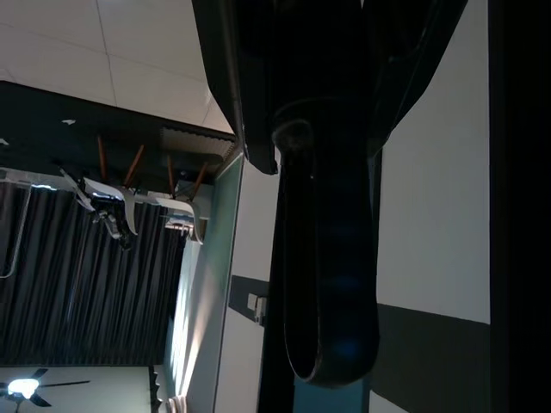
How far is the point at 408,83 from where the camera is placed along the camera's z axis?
0.228 ft

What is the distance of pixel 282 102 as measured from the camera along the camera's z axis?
7.2 cm

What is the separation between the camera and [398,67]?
6.6 cm

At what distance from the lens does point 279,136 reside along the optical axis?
7.4 cm

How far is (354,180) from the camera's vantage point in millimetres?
65

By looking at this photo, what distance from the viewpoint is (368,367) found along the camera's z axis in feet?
0.213

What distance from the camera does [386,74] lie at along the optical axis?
0.220 feet

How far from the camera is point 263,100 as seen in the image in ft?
0.235

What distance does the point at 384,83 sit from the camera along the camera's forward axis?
0.069 m
